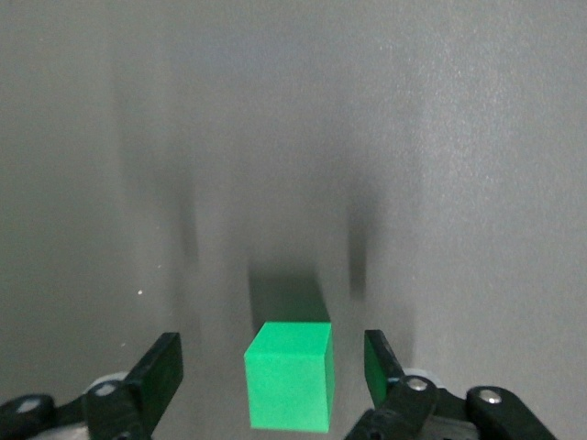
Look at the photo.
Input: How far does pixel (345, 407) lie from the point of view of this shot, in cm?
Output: 18.0 cm
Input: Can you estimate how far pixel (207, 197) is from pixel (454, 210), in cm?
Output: 11.7 cm
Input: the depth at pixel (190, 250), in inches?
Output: 7.2 in
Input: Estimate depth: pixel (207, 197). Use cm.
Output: 17.8 cm
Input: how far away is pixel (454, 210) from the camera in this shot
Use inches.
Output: 6.3 in
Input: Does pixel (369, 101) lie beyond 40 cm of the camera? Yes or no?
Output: no
